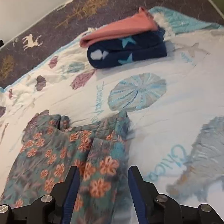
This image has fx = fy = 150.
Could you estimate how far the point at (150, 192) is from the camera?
81 mm
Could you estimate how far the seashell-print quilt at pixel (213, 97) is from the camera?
190 mm
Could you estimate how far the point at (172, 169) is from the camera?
137 mm
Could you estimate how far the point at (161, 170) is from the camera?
141 mm
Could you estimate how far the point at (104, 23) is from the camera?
814 mm
